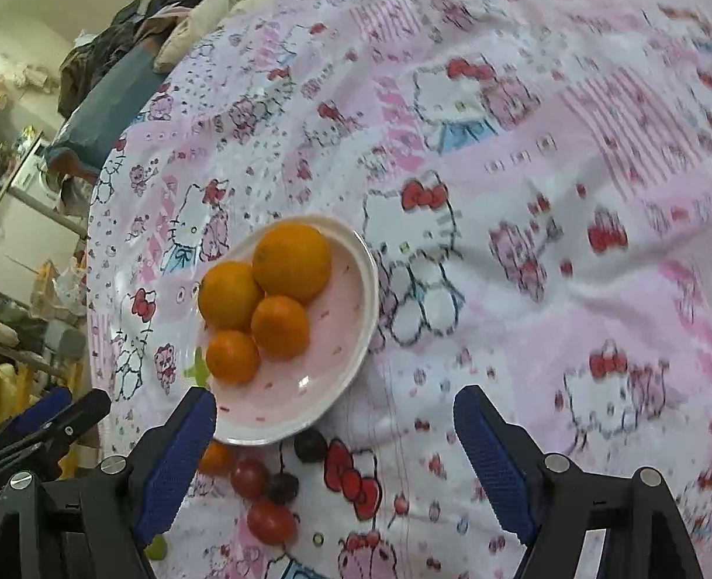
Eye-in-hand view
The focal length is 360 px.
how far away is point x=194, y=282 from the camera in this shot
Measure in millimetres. I'd estimate 349 millimetres.
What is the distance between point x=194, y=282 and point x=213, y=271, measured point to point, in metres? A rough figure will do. My estimate is 0.08 metres.
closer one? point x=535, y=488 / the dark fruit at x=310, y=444 Point x=535, y=488 is closer.
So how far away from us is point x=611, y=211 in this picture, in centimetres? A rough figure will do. 19 centimetres from the camera.
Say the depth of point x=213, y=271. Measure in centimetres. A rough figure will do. 28 centimetres, roughly.
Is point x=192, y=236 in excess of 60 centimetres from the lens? No.
